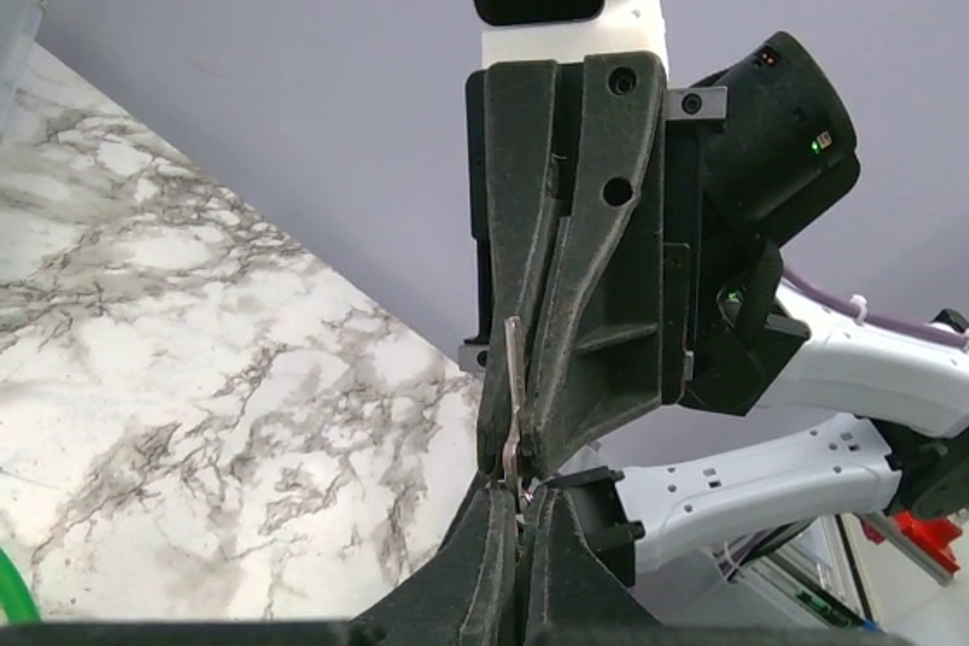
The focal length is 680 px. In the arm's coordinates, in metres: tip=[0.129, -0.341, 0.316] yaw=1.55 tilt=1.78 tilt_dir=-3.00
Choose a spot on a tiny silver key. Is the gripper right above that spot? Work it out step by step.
Tiny silver key: at (513, 392)
Spot straight below the gripper: (527, 506)
Error right in the picture ≈ -0.014 m
Error up in the picture ≈ 0.014 m
Picture right, in the arm's axes = (cos(yaw), sin(yaw)) = (cos(1.55), sin(1.55)) = (0.021, 1.000)
Picture up, in the arm's axes = (-sin(yaw), cos(yaw)) = (-1.000, 0.021)
Move = error right × picture right + error up × picture up = -0.014 × (0.021, 1.000) + 0.014 × (-1.000, 0.021) = (-0.014, -0.014) m
New position = tip + move = (0.129, -0.341) + (-0.014, -0.014) = (0.115, -0.355) m
Distance to move = √((-0.014)² + (-0.014)²) = 0.01980 m
Lined up (within 0.02 m)? 0.01980 < 0.02, so yes
